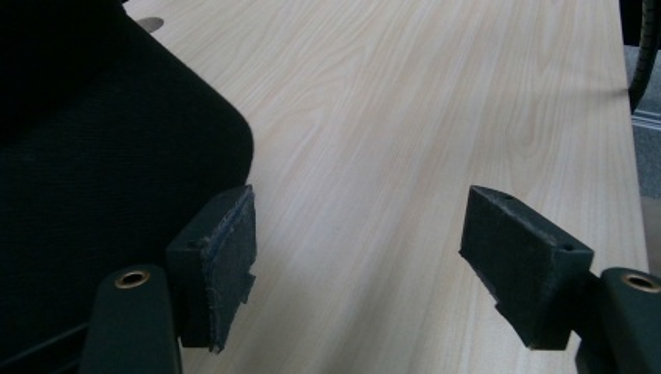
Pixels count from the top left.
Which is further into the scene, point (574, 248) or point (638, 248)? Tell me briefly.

Point (638, 248) lies farther out.

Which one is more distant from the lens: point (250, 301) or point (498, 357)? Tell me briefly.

It's point (250, 301).

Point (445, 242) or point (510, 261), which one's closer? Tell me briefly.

I'd say point (510, 261).

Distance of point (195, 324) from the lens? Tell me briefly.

Close to 7.2 centimetres.

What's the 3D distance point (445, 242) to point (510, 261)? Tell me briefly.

Approximately 13.0 centimetres.

